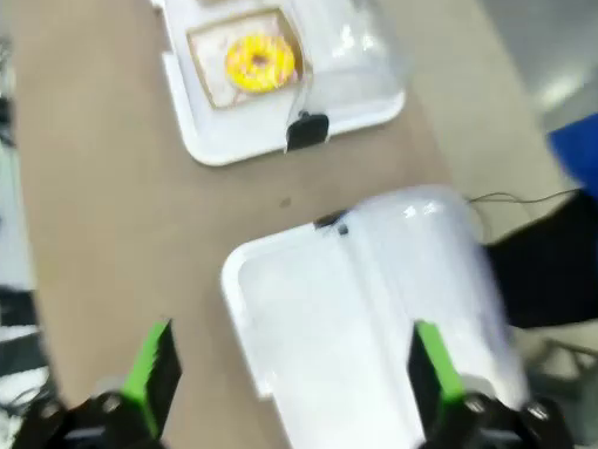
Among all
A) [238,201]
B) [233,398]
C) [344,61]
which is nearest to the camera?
[344,61]

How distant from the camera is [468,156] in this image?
1527mm

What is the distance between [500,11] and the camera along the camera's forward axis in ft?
5.58

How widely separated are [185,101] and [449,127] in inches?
49.90

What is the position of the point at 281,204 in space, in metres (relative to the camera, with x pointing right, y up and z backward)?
(-0.022, 0.025, -0.540)

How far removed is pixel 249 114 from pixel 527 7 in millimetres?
1954

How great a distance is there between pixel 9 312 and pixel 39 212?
22.9cm

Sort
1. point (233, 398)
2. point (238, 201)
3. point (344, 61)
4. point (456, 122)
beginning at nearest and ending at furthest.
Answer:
1. point (344, 61)
2. point (233, 398)
3. point (238, 201)
4. point (456, 122)

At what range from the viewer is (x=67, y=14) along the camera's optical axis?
561 millimetres

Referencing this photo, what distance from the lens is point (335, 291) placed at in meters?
0.52

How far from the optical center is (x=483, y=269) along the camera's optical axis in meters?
0.53

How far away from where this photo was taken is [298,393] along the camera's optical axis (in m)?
0.49

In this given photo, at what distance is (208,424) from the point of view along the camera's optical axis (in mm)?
477

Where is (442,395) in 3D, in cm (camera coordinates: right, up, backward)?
(3.7, -4.4, -9.8)

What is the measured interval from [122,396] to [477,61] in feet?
6.18

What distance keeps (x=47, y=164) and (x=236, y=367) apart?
0.38 meters

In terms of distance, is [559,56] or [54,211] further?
[559,56]

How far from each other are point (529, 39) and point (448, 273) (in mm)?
1741

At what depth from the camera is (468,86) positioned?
159.0 cm

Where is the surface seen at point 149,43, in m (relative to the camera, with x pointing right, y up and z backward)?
(-0.221, 0.268, -0.563)

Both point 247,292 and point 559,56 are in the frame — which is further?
point 559,56

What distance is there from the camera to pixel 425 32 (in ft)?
5.30
